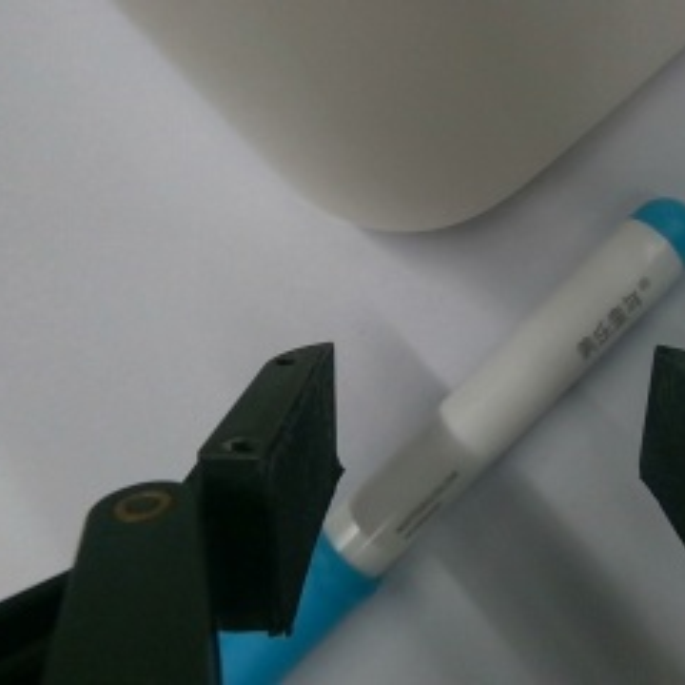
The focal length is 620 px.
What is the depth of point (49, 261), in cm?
15.3
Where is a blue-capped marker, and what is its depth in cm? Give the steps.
Position in the image: (637, 264)
Edges: (431, 419), (484, 470)
Apparent span = √((484 − 431)² + (470 − 419)²) = 74 px
True span ≈ 1.3 cm
Distance from the camera = focal length × true span ÷ apparent span = 620 × 1.3 ÷ 74 = 10.9 cm
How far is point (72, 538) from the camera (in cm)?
13.6
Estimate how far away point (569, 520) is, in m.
0.117
